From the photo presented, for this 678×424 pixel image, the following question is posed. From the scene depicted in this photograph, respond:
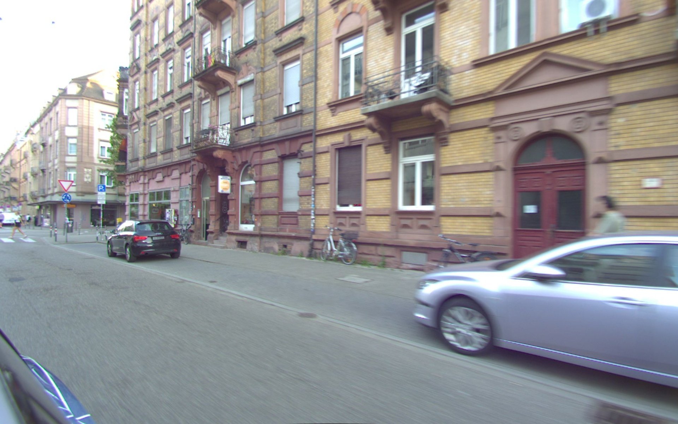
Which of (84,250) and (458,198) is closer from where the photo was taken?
(458,198)

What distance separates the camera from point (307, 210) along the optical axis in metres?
12.9

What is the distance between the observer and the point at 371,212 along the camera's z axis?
35.6 ft

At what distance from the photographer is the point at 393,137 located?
10.4 metres

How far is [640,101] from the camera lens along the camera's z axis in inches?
264

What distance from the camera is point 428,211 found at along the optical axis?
376 inches

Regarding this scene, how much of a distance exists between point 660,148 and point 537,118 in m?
2.21

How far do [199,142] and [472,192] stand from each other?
1255 centimetres

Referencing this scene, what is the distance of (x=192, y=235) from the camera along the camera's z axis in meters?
18.6

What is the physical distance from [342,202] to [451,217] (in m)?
3.96

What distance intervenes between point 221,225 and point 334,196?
25.6 feet

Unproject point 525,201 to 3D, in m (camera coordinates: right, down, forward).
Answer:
(4.53, -0.22, 8.31)

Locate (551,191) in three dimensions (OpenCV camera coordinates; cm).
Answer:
(488, -42, 790)

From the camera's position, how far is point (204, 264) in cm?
1162

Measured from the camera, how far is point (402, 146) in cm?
1044

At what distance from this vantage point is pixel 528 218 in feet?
27.0

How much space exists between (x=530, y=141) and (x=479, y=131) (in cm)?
115

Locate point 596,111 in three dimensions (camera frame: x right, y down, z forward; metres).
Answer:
(5.28, -1.94, 7.08)

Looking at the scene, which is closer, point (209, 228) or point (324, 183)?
point (324, 183)

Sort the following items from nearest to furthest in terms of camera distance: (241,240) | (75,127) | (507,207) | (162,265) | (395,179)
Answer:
(507,207) → (395,179) → (162,265) → (241,240) → (75,127)

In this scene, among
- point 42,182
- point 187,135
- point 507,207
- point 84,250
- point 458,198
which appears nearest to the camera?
point 507,207

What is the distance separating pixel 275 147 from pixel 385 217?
233 inches

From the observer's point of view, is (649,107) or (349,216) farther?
(349,216)
